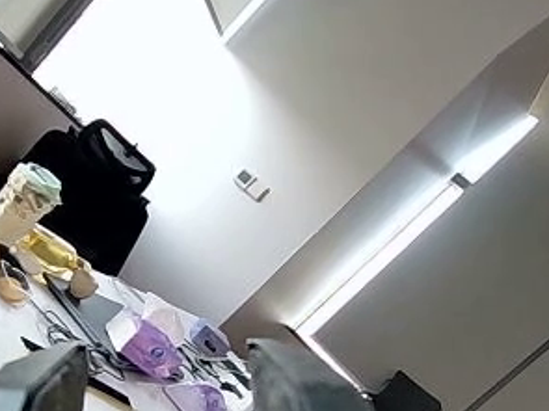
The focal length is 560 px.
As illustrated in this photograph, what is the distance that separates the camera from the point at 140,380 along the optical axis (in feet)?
2.952

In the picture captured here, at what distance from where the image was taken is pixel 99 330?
91.2 centimetres

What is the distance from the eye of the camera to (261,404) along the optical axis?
8.9 centimetres

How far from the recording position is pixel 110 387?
0.763 m

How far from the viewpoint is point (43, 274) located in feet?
3.040

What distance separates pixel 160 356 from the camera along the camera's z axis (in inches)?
35.13

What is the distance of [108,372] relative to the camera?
80.5 centimetres

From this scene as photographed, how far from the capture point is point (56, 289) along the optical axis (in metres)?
0.914
